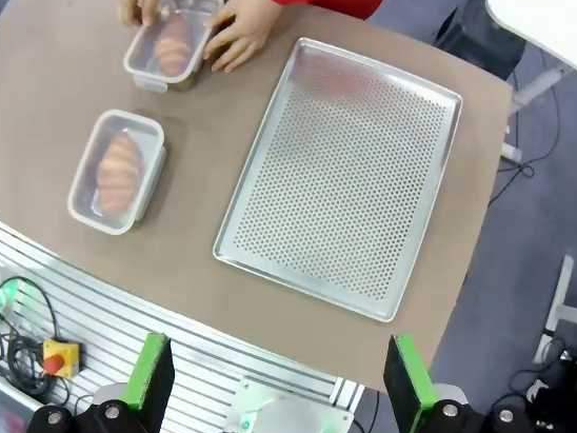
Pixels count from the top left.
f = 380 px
Q: Is the camera more than 100 cm away from the empty perforated metal tray at (344,175)?
A: no
Q: please estimate depth for the croissant-like bread at (119,165)
A: 58.3 cm
Q: For this image, determine the depth of the spot at pixel (72,33).
A: 65.5 cm
Q: distance from camera to the spot at pixel (41,155)?
A: 63.6 cm
Q: How far into the scene is the spot at pixel (352,104), counting from the camera?
A: 61.6 cm
Q: The spot at pixel (455,92) is how far from the camera?
A: 61.0 cm
